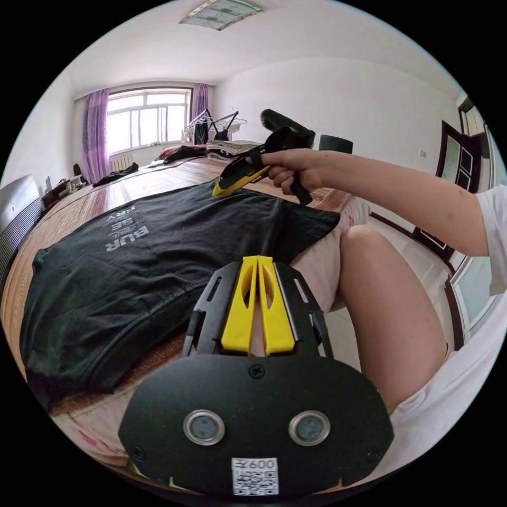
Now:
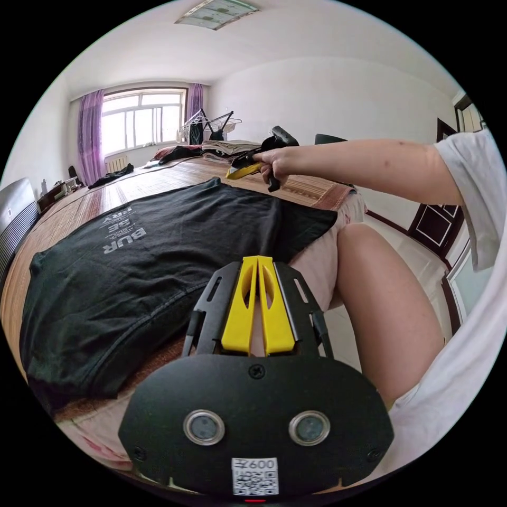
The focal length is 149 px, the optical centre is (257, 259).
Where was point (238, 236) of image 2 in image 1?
[240, 236]
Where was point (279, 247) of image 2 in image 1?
[280, 247]
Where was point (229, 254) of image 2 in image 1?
[230, 254]
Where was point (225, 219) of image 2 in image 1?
[227, 219]
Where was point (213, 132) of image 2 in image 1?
[218, 132]
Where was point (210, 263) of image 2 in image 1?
[211, 263]
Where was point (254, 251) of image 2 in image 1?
[255, 251]
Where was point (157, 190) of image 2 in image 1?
[161, 190]
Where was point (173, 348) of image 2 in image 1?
[171, 345]
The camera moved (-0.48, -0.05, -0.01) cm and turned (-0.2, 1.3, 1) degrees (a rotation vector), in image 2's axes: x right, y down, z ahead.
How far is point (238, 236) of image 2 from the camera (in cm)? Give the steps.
Match in image 1: (240, 236)
Lens distortion: small
Without the rotation = (240, 236) rotated by (0.2, -1.3, -1) degrees = (236, 236)
Disparity in x = 236 - 238 = -2 px, too small to triangulate
Depth by eye ~ 28.7 cm
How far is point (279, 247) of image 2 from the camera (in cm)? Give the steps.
Match in image 1: (280, 247)
Lens distortion: small
Without the rotation = (280, 247) rotated by (0.2, -1.3, -1) degrees = (276, 246)
Disparity in x = 276 - 279 = -3 px, too small to triangulate
Depth by eye ~ 27.3 cm
